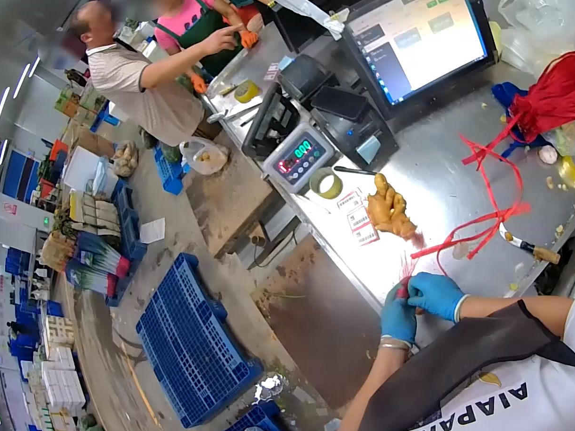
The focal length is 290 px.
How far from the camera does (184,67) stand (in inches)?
40.22

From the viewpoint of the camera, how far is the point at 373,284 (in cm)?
72.8

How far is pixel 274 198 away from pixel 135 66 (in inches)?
34.22

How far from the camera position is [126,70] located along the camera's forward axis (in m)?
0.97

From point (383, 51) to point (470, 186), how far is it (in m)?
0.42

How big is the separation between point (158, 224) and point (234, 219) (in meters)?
1.90

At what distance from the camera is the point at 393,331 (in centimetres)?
48.1

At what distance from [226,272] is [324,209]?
57.09 inches

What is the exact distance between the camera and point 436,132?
2.419 feet

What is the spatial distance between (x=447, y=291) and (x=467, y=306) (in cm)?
4.9

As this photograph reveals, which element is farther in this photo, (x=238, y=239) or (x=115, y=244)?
(x=115, y=244)

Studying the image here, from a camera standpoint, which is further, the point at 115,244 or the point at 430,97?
the point at 115,244

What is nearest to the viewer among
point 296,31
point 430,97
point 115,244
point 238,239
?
point 430,97

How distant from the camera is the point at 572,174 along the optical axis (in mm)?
477

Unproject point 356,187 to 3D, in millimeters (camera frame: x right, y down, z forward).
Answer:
(203, -82, 836)

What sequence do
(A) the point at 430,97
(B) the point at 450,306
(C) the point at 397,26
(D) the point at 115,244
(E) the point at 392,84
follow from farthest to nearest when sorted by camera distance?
(D) the point at 115,244 → (A) the point at 430,97 → (E) the point at 392,84 → (C) the point at 397,26 → (B) the point at 450,306

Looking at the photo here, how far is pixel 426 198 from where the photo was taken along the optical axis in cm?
71.4

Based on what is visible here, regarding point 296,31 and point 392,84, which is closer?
point 392,84

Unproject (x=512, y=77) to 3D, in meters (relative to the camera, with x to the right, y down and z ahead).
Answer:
(0.705, -0.452, 0.653)

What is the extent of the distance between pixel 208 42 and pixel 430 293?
1.09 meters

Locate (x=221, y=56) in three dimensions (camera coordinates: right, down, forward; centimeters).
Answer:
(-38.3, -81.3, 133.6)

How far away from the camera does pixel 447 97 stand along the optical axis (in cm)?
73.3

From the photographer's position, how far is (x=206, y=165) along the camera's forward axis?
1.44 meters
